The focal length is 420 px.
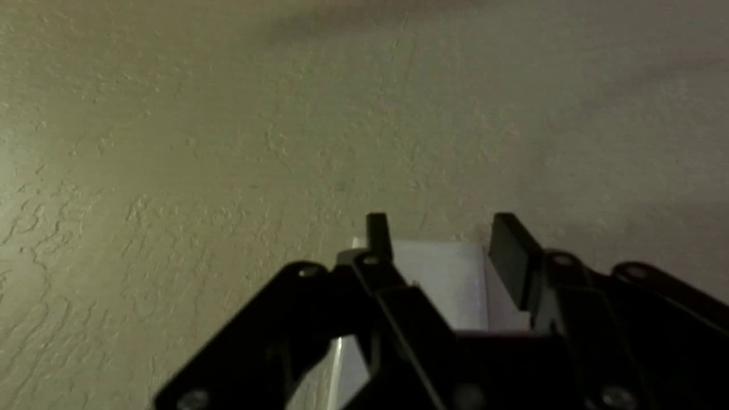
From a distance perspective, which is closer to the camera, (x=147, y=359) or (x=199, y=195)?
(x=147, y=359)

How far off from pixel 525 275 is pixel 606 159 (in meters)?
0.195

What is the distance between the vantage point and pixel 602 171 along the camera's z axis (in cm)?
28.1

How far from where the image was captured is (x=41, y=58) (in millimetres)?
445

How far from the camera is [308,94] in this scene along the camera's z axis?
362 mm

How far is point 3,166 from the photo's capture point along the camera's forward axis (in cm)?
35.0

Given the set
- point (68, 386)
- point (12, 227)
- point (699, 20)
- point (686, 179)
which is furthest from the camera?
point (699, 20)

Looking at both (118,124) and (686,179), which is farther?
(118,124)

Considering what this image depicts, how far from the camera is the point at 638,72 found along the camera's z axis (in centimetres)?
33.2

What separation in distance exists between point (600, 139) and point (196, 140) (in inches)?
12.18

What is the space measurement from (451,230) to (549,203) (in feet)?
0.218

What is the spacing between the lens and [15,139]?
370mm

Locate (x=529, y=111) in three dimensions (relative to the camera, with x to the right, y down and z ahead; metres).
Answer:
(0.124, -0.073, 0.320)

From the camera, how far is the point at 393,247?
0.856ft

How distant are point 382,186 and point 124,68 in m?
0.309

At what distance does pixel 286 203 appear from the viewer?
0.295 metres

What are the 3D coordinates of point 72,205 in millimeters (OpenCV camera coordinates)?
(-224, -1, 317)

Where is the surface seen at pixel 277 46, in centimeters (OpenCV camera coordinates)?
(-8.9, -15.7, 40.9)

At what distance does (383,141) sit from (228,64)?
0.189 m

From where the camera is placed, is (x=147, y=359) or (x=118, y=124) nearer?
(x=147, y=359)

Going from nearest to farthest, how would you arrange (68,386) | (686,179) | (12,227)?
(68,386)
(686,179)
(12,227)

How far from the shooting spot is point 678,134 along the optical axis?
0.956 ft

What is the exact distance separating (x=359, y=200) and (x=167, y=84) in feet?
0.778
